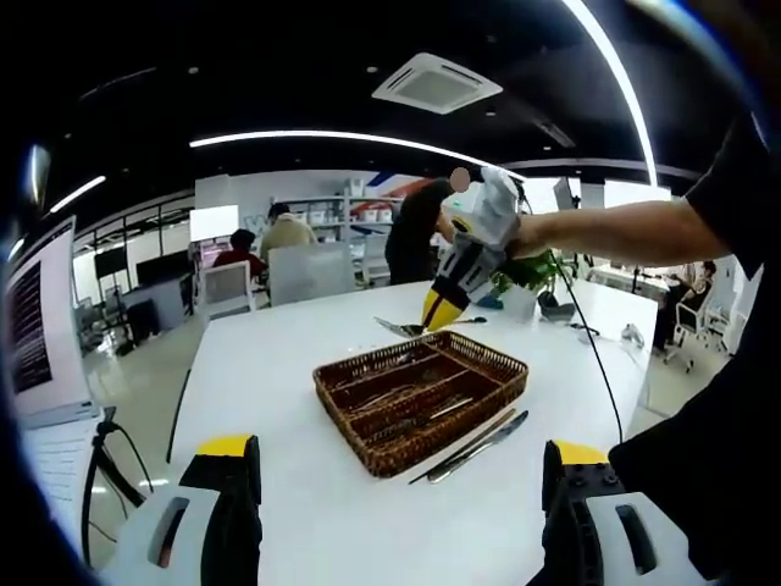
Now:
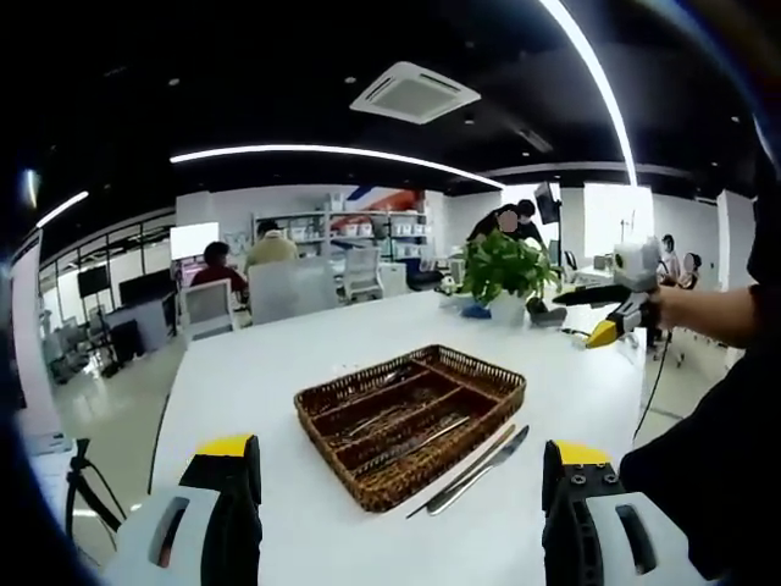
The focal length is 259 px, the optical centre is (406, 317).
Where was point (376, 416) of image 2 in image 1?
[388, 393]
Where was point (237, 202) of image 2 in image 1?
[256, 185]
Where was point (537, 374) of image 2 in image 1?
[540, 364]
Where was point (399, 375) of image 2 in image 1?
[411, 357]
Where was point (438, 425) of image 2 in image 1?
[444, 404]
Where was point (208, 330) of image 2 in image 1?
[225, 310]
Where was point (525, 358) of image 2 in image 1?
[530, 348]
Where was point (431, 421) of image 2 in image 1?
[437, 400]
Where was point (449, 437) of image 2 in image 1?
[452, 414]
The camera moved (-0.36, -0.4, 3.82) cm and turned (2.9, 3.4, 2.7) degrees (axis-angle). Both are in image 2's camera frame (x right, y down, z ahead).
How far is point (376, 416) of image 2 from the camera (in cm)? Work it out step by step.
Match in image 1: (388, 393)
Lens distortion: small
Without the rotation = (388, 393) rotated by (-2.9, -3.4, -2.7) degrees = (376, 409)
Disparity in y = 409 − 416 = -7 px, too small to triangulate
Depth by eye ≈ 42.5 cm
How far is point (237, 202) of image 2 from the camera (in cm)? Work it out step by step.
Match in image 1: (256, 185)
Lens distortion: too large to triangulate
Depth by eye ≈ 398.5 cm
